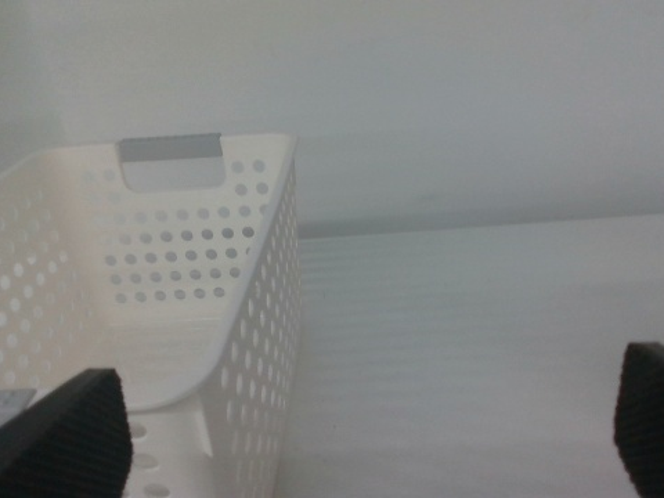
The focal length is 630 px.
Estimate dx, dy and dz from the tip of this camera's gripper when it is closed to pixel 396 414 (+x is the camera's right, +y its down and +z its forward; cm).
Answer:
(3.4, 7.3, 27.6)

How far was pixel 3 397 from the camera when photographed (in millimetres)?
203

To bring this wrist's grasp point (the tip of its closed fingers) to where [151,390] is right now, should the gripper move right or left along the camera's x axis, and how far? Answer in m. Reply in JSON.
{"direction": "left", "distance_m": 0.065}

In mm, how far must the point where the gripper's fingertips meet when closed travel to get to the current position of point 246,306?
143

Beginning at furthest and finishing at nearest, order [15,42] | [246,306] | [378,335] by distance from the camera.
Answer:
1. [15,42]
2. [378,335]
3. [246,306]

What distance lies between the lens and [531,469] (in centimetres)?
34.8

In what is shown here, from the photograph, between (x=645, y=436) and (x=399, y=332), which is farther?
(x=399, y=332)

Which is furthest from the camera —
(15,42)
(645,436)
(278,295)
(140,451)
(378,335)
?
(15,42)

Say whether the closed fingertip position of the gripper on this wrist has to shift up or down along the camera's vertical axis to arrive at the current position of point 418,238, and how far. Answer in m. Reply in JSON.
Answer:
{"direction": "up", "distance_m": 0.041}

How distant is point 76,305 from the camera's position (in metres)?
0.450

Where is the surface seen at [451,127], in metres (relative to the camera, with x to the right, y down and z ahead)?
(0.115, -0.117, 0.601)

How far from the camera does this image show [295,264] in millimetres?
404

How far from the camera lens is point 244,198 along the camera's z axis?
0.436 meters

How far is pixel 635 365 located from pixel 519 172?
536mm

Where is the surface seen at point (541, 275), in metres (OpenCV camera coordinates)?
(0.170, 0.022, 0.505)

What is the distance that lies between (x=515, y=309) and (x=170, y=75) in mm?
365

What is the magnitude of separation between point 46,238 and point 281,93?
0.256 metres

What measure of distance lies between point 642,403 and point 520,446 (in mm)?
276

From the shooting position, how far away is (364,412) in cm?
39.9

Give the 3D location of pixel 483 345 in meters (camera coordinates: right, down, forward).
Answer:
(0.107, 0.068, 0.441)

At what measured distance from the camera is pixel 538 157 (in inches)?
24.02

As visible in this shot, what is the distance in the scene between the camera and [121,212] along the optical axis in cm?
44.8

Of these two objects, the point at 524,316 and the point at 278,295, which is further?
the point at 524,316

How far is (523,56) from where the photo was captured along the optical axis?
1.852 ft

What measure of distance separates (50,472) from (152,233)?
1.220 feet

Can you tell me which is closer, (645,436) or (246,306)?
(645,436)

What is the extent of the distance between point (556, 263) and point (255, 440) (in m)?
0.322
